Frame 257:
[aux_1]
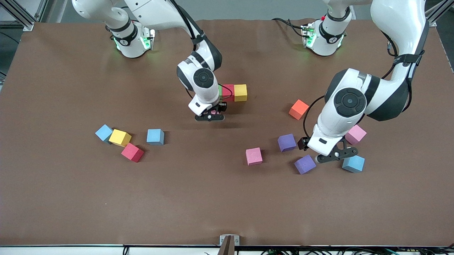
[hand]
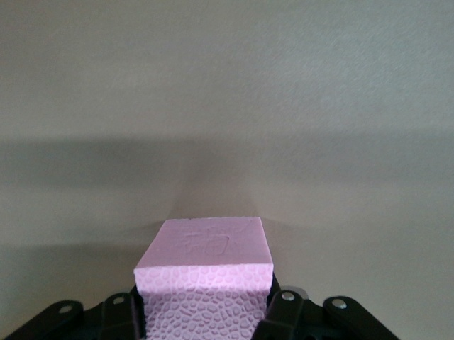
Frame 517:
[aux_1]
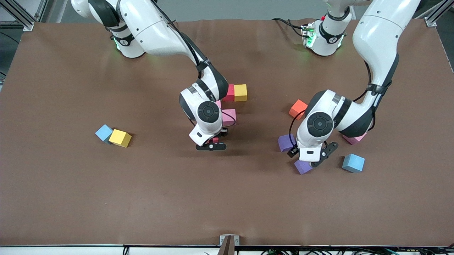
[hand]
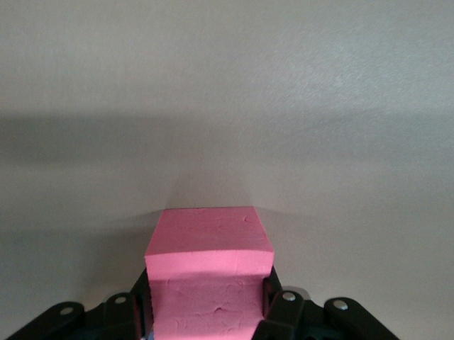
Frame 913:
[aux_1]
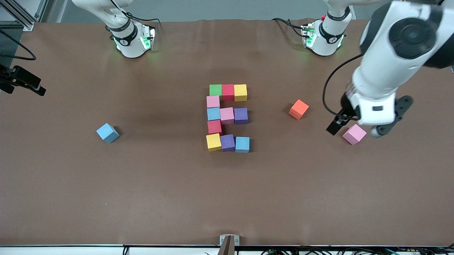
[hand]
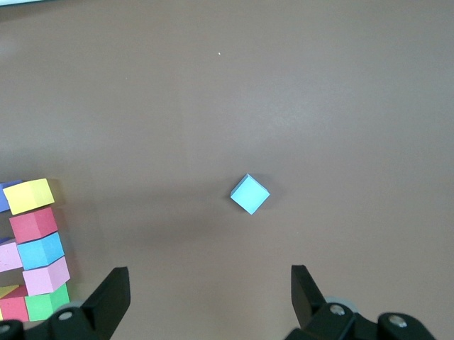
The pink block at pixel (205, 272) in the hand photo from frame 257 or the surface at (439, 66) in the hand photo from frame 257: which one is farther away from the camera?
surface at (439, 66) in the hand photo from frame 257
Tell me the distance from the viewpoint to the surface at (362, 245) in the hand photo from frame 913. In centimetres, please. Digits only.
64.7
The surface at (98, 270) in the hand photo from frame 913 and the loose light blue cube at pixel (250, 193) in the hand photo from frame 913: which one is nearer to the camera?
loose light blue cube at pixel (250, 193) in the hand photo from frame 913
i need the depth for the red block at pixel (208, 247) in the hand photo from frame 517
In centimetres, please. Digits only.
12.6
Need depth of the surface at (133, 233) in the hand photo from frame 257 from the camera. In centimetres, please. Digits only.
17.6
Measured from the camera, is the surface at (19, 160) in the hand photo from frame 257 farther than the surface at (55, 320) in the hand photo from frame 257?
Yes.
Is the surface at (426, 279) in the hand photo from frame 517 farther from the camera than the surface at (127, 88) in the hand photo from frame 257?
Yes.
